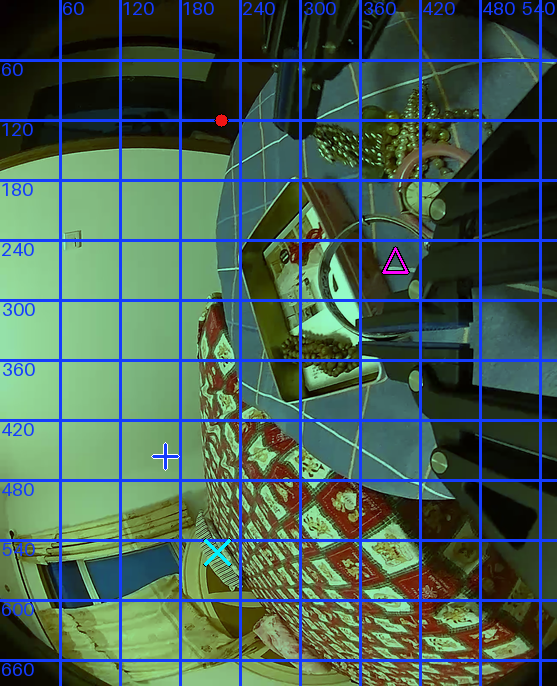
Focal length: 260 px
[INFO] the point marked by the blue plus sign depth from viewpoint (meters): 2.032
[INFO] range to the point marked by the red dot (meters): 1.363
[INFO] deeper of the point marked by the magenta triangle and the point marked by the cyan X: point marked by the cyan X
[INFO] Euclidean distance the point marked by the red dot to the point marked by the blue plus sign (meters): 2.821
